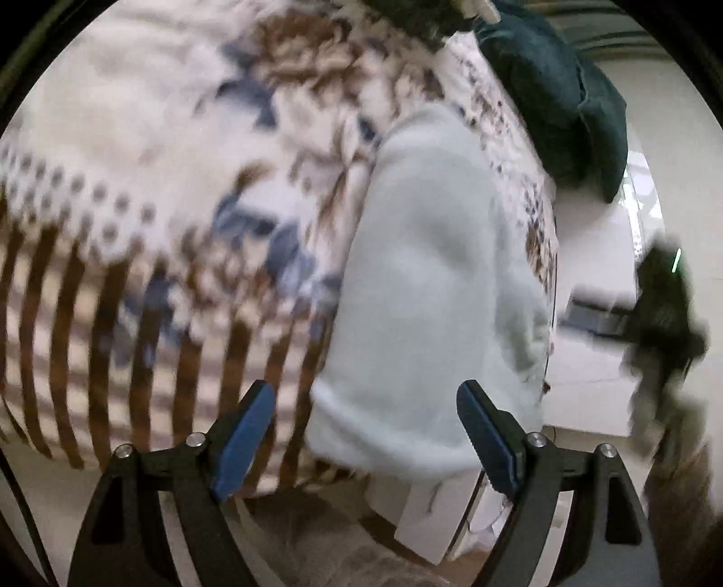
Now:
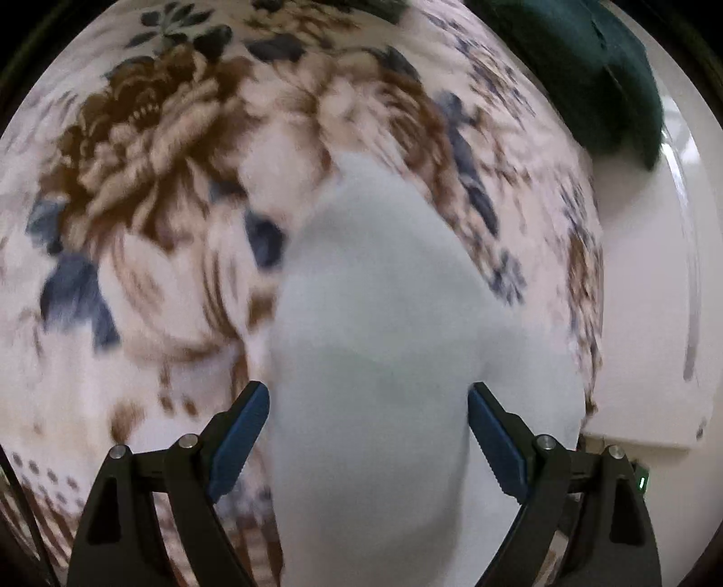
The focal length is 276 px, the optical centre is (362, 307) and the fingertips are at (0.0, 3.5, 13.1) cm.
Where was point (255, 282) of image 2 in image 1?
[358, 144]
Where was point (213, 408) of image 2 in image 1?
[320, 193]
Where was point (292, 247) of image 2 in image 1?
[376, 138]
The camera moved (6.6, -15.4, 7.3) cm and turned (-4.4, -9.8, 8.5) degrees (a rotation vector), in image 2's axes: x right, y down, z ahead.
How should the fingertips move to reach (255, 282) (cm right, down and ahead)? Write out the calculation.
Same point in image 1: (358, 144)
Lens distortion: too large to triangulate
Depth by eye ≈ 13.6 cm
Right of the camera ≈ -5.6 cm
Down from the camera ≈ -1.3 cm
From the fingertips = (right, down, depth) − fingertips = (-5.6, -1.3, 13.6) − (0.0, 3.5, 13.1) = (-5.6, -4.8, 0.5) cm
If I closed now, would that point be between the fingertips? no
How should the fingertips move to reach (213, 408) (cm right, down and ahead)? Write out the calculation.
Same point in image 1: (320, 193)
Lens distortion: too large to triangulate
Depth by eye ≈ 12.4 cm
Right of the camera ≈ -8.0 cm
Down from the camera ≈ 5.4 cm
From the fingertips = (right, down, depth) − fingertips = (-8.0, 5.4, 12.4) − (0.0, 3.5, 13.1) = (-8.0, 1.9, -0.7) cm
If I closed now, would that point be between the fingertips? no
